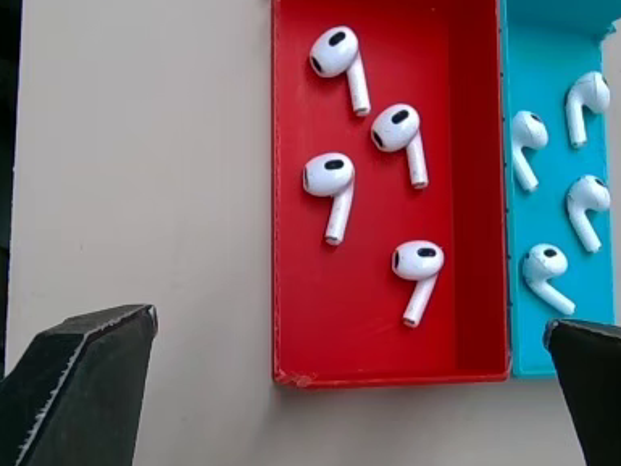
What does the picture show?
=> The picture shows white earbuds sorted into a red tray and a blue tray on a pale surface, seen from above between two dark gripper fingers.
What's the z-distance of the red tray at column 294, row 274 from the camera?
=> 21.9 cm
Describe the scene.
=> A red tray and a blue tray sit side by side on a pale surface, each holding four white wireless earbuds. Two dark gripper fingers reach in from the lower left and lower right edges of the view.
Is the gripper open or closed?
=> The gripper is open.
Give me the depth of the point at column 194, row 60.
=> 22.5 cm
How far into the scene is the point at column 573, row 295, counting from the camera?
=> 25.4 cm
